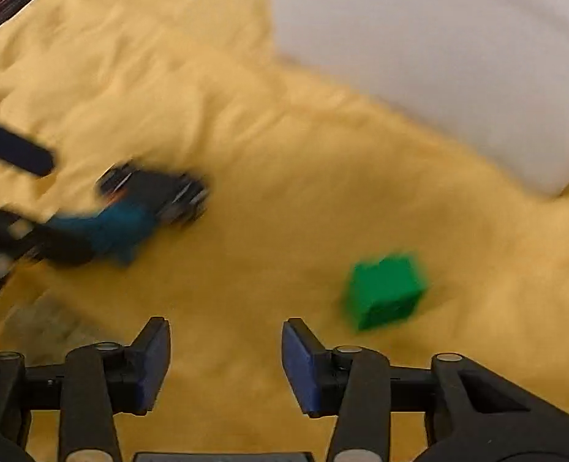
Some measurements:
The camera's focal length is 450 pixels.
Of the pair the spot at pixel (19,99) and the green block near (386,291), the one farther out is the spot at pixel (19,99).
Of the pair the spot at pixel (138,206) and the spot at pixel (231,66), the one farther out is the spot at pixel (231,66).
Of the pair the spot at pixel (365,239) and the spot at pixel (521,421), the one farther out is the spot at pixel (365,239).
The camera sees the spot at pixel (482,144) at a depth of 25.8 centimeters.
